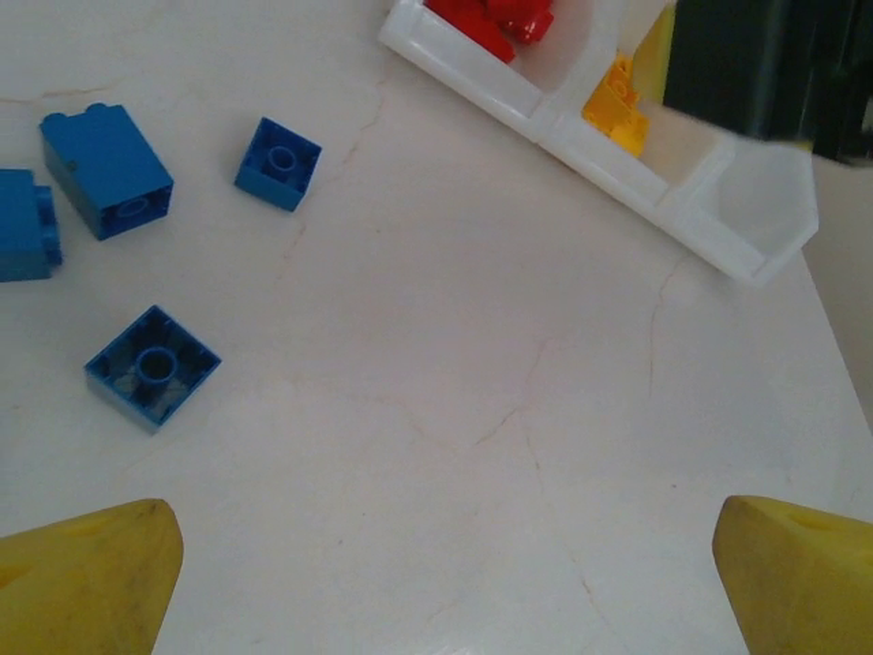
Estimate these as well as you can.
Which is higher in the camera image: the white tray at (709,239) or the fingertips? the white tray at (709,239)
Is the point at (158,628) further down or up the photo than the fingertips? down
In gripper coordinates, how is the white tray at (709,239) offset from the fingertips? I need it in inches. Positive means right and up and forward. (+8.1, -1.8, +13.1)
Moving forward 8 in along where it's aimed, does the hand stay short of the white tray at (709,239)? yep
